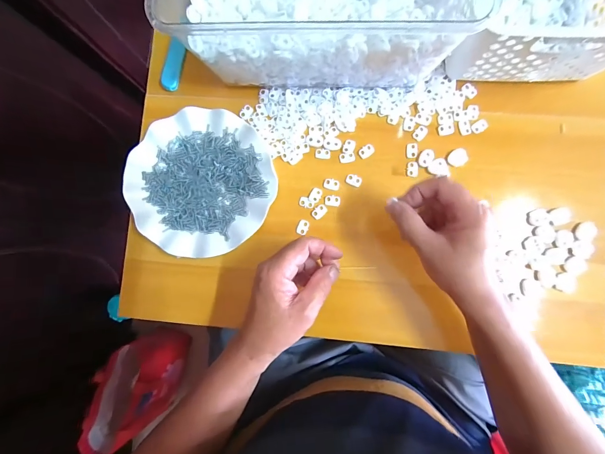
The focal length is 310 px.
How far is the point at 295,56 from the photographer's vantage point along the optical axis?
313 mm

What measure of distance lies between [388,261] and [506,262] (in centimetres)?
13.6

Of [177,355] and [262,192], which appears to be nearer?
[262,192]

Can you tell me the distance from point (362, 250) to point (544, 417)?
0.762 feet

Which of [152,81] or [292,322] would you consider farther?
[152,81]

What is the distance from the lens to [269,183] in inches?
14.80

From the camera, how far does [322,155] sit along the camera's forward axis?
0.394 metres

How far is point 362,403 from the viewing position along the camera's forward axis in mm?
328

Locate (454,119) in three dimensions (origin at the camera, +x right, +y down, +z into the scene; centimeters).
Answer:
(19.2, -13.6, 38.6)

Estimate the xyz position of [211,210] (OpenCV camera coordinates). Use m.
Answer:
(-0.116, -0.021, 0.390)

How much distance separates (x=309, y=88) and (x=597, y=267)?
414mm

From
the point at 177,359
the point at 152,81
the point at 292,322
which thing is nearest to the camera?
the point at 292,322

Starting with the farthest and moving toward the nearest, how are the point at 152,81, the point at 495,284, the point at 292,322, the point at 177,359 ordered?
the point at 177,359 → the point at 152,81 → the point at 495,284 → the point at 292,322

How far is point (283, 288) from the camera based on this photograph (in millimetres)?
290

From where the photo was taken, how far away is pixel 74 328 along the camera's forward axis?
72.0 centimetres

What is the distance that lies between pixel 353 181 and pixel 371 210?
4.3cm

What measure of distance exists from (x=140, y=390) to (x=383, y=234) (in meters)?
0.596

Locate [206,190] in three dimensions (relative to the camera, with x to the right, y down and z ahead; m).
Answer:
(-0.122, -0.047, 0.389)

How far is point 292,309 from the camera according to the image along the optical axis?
0.287m

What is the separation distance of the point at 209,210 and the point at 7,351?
56.7 cm

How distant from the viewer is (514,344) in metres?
0.276

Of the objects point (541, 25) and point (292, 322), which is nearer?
point (292, 322)

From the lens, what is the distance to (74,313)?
0.721 metres
